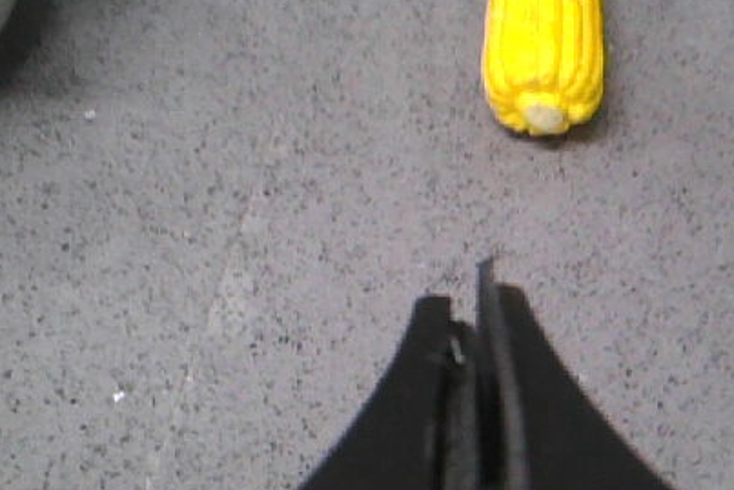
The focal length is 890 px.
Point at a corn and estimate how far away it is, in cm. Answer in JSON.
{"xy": [543, 55], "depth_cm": 36.1}
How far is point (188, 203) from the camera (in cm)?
35.8
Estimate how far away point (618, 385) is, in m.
0.312
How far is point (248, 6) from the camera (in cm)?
44.0
